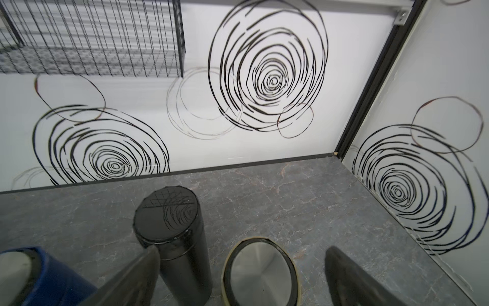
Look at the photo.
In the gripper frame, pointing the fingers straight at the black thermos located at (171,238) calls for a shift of 6.4 cm left and 4.4 cm down.
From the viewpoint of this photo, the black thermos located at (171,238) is 15.3 cm away.
